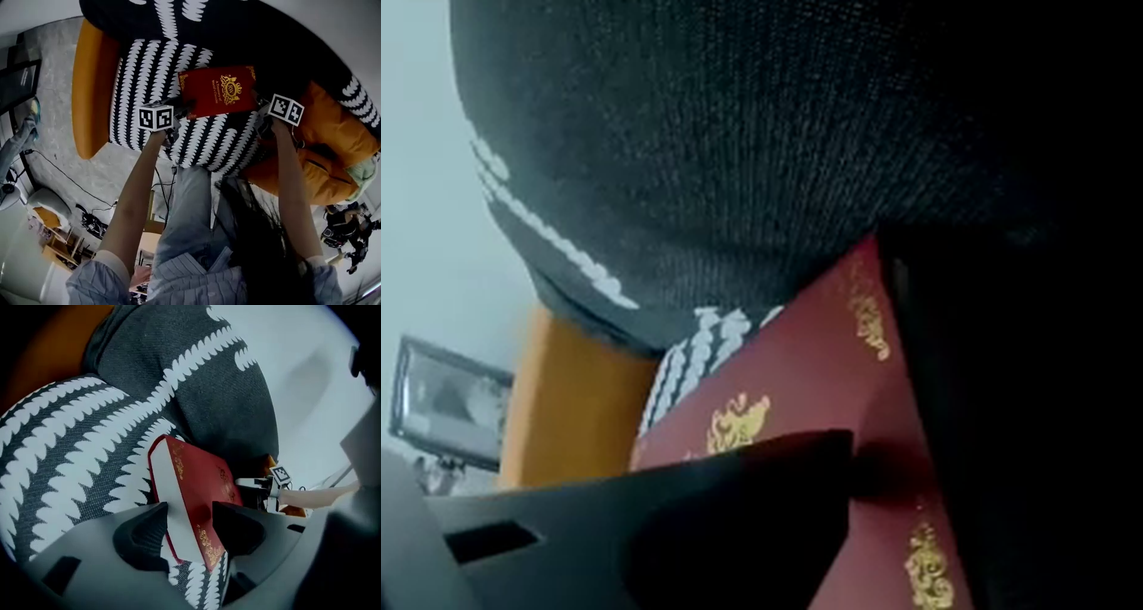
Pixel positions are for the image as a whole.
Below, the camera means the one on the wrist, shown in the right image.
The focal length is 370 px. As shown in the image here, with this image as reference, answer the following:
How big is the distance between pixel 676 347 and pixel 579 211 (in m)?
0.292

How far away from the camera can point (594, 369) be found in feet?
1.882

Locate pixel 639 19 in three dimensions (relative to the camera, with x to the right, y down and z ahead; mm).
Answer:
(-46, -87, 106)

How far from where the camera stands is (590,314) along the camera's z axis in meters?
0.541

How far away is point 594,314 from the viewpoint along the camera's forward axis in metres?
0.540

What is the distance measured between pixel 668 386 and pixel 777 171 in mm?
417

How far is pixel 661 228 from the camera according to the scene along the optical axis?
236 millimetres

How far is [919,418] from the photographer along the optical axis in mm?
105

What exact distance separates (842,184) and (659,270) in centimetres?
19.6

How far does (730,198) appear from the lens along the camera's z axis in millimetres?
177

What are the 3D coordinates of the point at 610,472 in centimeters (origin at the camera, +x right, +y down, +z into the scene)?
(-23.2, 24.2, 56.4)

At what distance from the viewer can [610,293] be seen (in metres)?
0.420

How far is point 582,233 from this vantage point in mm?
298

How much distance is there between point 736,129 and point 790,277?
107 millimetres

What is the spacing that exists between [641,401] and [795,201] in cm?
51.6

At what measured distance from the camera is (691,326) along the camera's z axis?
453 millimetres

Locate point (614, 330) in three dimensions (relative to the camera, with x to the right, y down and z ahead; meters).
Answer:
(-0.206, 0.036, 0.555)
